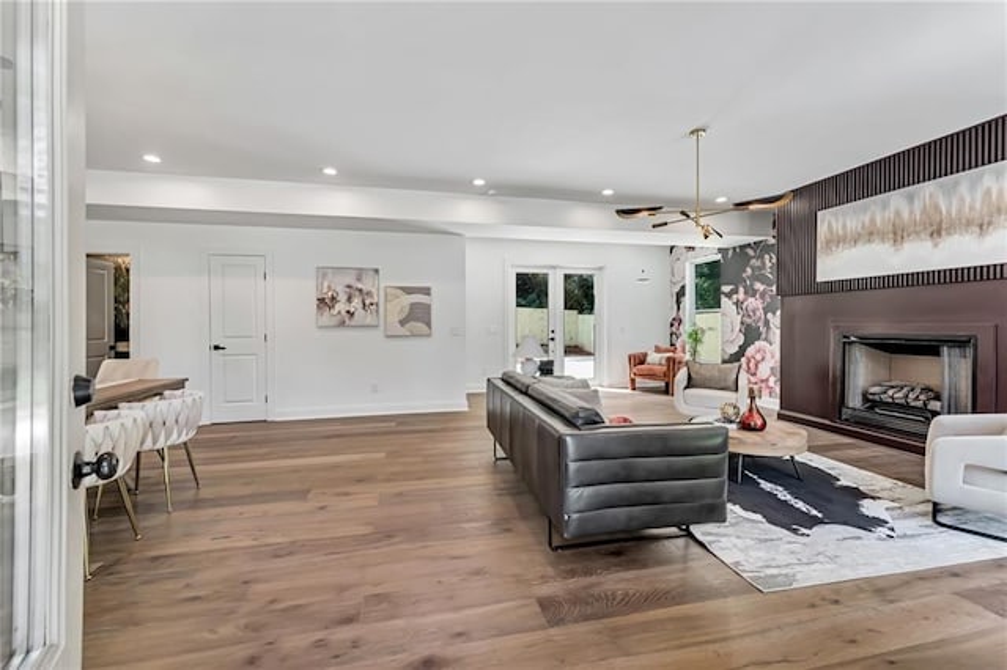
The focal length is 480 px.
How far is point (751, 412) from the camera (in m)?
3.446
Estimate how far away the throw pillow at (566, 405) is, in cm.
253.8
